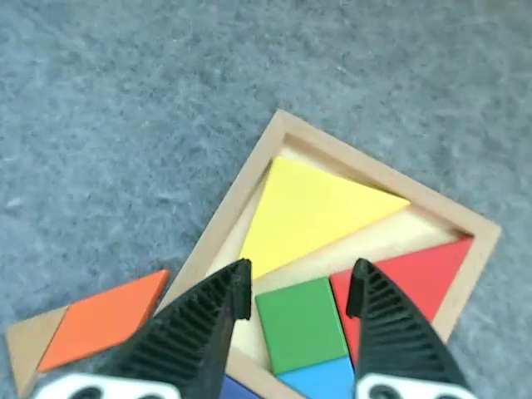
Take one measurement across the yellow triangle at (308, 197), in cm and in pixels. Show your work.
Real span ~ 4.7 cm
Edge pixels: (289, 157), (330, 242)
Span in the image = sqrt((330 - 289)**2 + (242 - 157)**2) = 94 px
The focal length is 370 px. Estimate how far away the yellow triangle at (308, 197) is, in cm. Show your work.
Distance from the camera = focal length * real span / span in the image = 370 * 4.7 / 94 = 18.5 cm
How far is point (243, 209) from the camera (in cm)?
19.1
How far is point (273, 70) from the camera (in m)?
0.21
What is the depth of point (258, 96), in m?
0.20
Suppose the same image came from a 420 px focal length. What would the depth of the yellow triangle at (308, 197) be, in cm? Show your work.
Distance from the camera = focal length * real span / span in the image = 420 * 4.7 / 94 = 21.0 cm
